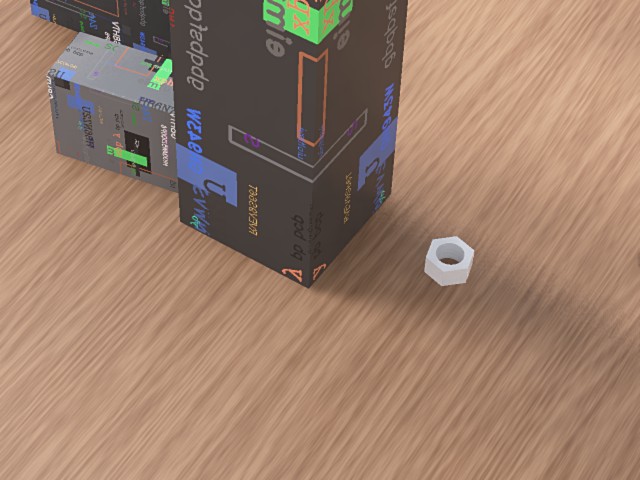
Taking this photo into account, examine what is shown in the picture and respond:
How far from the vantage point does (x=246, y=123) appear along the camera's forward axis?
688 millimetres

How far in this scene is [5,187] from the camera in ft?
2.544

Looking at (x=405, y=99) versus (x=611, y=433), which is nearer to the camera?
(x=611, y=433)

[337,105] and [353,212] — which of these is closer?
[337,105]

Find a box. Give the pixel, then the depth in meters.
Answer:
(115, 109), 0.750 meters

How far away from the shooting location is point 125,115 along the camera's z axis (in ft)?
2.462

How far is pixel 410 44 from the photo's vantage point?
849 millimetres

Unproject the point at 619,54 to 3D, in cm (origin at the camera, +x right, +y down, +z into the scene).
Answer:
(15.2, -9.4, 84.8)

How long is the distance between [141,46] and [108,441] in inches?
9.12

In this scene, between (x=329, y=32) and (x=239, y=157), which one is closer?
(x=329, y=32)

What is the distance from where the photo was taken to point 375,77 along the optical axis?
0.697 metres

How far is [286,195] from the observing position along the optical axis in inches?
27.71

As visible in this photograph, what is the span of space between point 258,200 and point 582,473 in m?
0.178

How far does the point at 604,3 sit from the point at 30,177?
0.314 metres

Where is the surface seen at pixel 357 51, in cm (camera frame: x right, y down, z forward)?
(1.5, -7.5, 66.8)

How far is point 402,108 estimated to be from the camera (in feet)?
2.683

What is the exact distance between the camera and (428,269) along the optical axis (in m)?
0.744

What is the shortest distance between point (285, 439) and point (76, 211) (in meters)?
0.158
